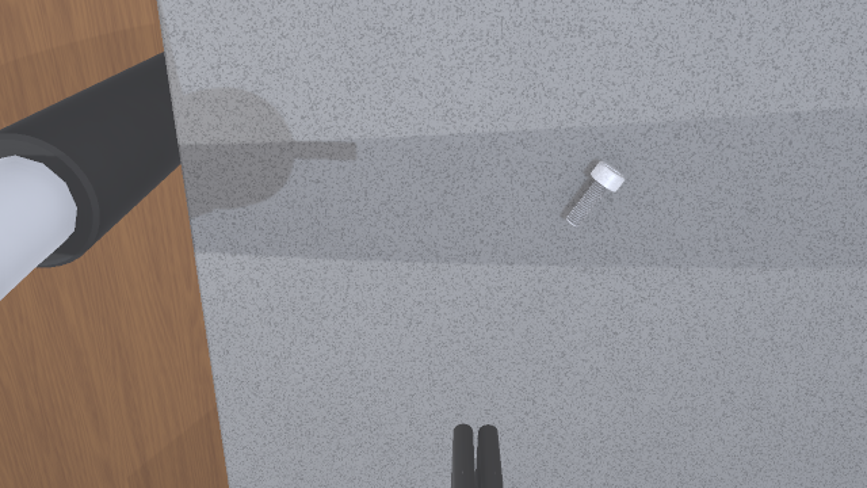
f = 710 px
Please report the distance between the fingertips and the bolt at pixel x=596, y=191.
31.4 centimetres
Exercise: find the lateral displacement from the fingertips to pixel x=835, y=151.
right: 23.3 centimetres
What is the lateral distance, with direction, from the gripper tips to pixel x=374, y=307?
left: 5.4 centimetres
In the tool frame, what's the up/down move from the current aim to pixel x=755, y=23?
up: 4.8 centimetres
